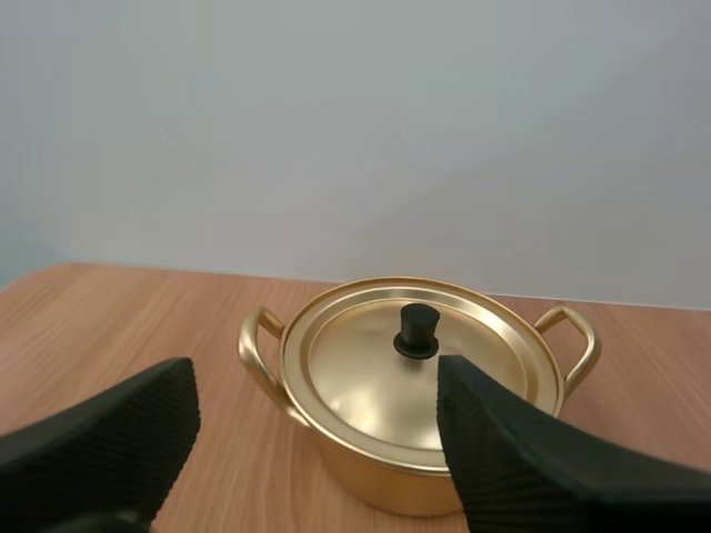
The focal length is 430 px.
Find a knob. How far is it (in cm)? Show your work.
Location: (417, 331)
Edges: (415, 359), (417, 303)
Size in pixels = √((417 - 415)² + (359 - 303)²) = 56 px
True size ≈ 3.2 cm
Distance from the camera = focal length · true size / size in pixels = 430 · 3.2 / 56 = 24.6 cm
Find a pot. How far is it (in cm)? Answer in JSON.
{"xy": [417, 426], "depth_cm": 20.7}
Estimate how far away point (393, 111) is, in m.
0.367
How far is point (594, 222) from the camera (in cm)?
41.0
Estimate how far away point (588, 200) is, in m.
0.400
